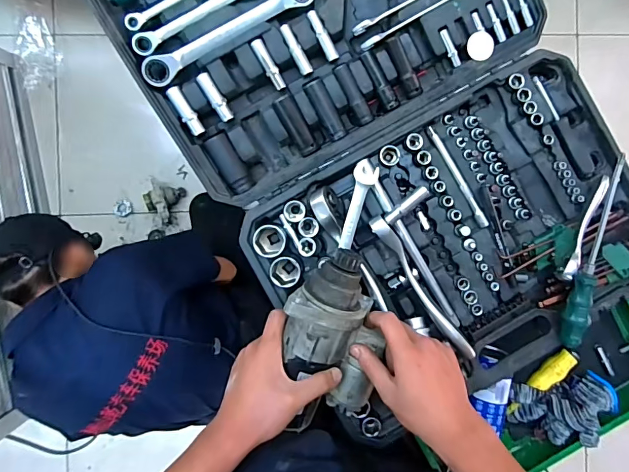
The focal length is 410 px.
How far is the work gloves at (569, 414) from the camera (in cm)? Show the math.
Endpoints: (507, 409), (618, 409)
Physical span ~ 16.5 cm
Apparent span = 618 - 507 = 111 px
Distance = focal length * physical span / apparent span = 410 * 16.5 / 111 = 60.9 cm
